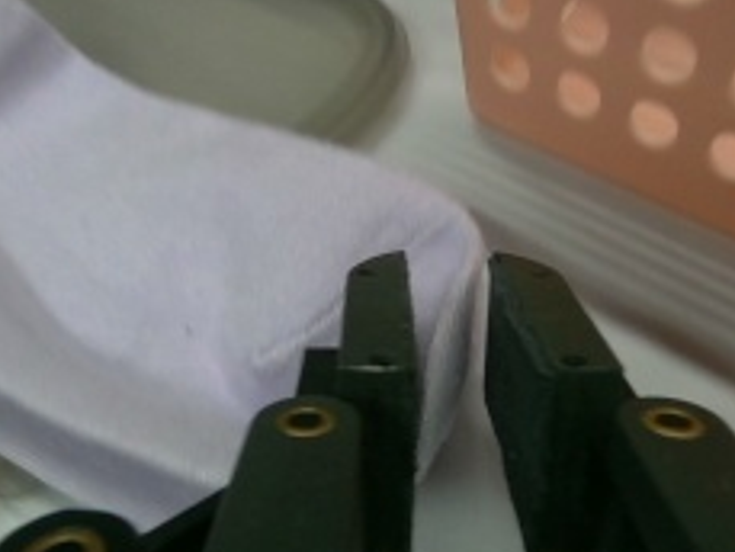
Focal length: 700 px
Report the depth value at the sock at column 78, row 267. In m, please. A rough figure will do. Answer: Maybe 0.13 m.
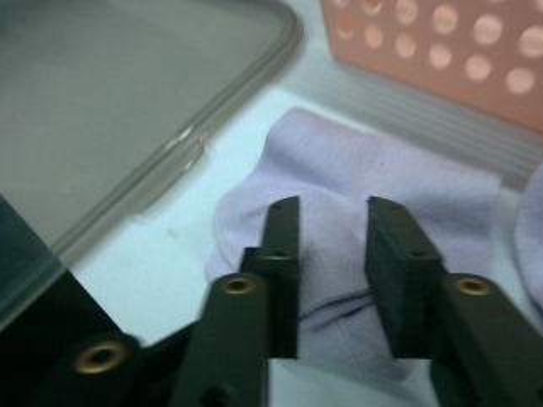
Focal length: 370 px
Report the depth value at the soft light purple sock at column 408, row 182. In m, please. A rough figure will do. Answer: Maybe 0.10 m.
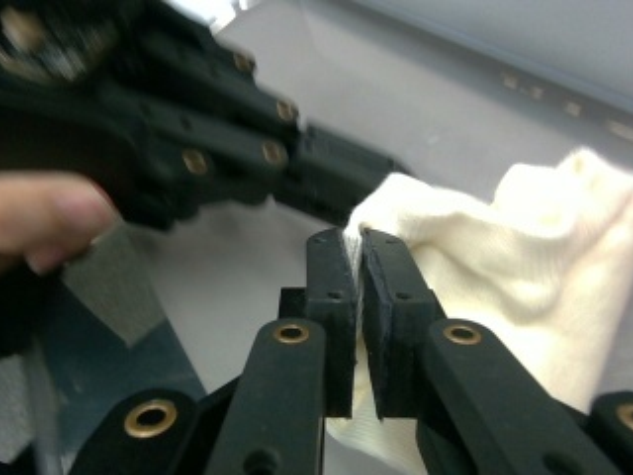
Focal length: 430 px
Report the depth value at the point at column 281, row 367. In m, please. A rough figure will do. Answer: Maybe 0.06 m.
